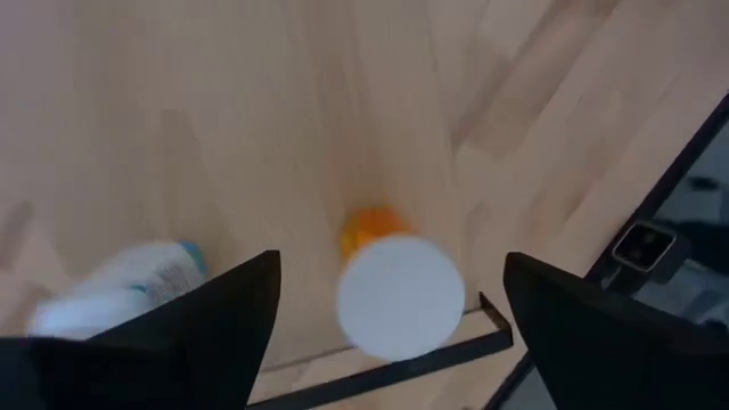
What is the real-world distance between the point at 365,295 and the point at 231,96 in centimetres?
10.9

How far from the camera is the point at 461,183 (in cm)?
34.6

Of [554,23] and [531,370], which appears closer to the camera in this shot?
[554,23]

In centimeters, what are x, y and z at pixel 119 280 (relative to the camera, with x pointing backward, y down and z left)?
(-13.2, 2.6, 9.0)

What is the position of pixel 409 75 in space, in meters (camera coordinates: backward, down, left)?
(-0.175, -0.063, -0.020)

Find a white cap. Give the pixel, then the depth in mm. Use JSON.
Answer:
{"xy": [398, 293], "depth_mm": 128}

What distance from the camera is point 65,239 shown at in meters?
0.171

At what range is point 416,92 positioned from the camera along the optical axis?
0.582ft

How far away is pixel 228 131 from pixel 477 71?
0.238m

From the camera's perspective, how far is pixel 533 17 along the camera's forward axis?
31.8 centimetres

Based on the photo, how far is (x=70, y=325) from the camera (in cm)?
11.4

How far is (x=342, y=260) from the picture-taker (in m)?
0.192

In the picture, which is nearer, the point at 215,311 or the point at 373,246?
the point at 215,311

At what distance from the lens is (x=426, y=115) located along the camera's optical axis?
0.592ft

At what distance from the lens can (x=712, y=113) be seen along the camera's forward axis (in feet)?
1.178

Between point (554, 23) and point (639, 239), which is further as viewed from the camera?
point (639, 239)

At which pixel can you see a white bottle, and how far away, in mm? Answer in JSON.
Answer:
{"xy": [114, 284], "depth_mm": 130}

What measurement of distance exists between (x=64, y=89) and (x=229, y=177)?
77 mm

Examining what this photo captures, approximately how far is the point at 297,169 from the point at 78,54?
0.340 ft
